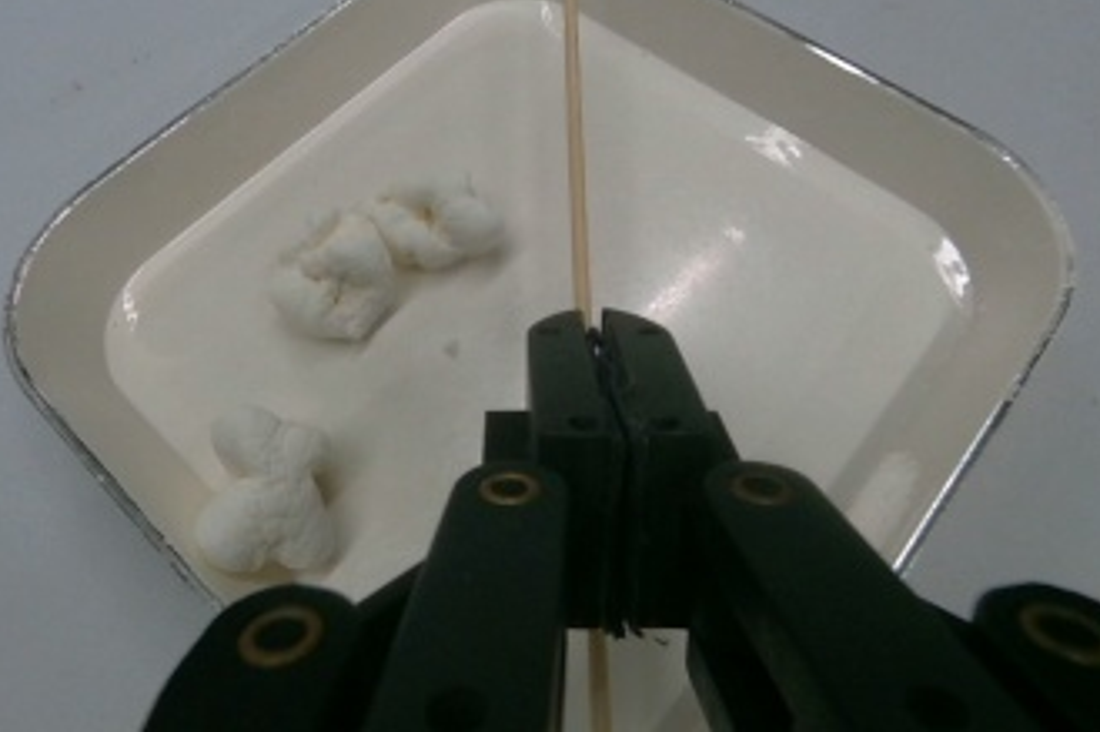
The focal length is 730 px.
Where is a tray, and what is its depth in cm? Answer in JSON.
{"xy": [830, 235], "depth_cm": 14.8}
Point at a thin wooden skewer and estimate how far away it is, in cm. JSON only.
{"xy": [600, 680], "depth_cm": 10.8}
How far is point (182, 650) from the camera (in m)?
0.119
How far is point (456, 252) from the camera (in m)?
0.140
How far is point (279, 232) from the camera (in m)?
0.152
